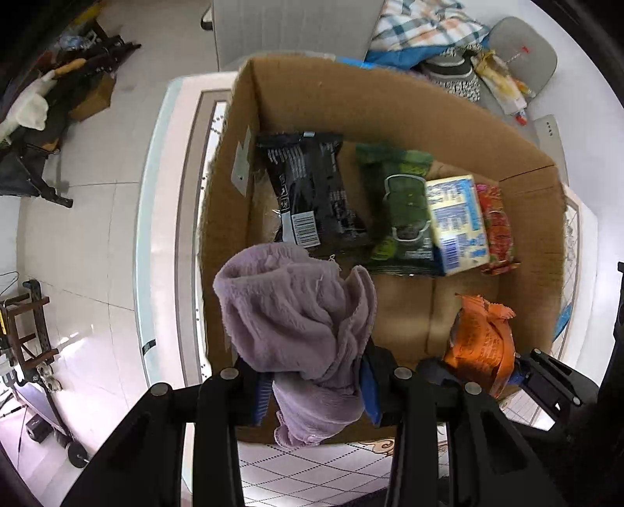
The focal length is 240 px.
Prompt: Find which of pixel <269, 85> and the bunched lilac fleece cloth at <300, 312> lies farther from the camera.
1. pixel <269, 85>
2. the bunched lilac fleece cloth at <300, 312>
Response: 1.

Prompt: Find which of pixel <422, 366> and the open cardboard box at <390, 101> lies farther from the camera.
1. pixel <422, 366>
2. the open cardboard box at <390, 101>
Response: 1.

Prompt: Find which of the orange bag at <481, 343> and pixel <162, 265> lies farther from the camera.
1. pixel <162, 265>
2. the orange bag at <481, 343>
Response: 1.

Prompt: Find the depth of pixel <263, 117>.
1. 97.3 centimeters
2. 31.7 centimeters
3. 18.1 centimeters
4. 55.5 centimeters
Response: 3.

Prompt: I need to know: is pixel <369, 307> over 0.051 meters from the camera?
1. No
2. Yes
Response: 2.

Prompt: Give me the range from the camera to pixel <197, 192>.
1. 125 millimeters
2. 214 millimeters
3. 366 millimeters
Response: 2.

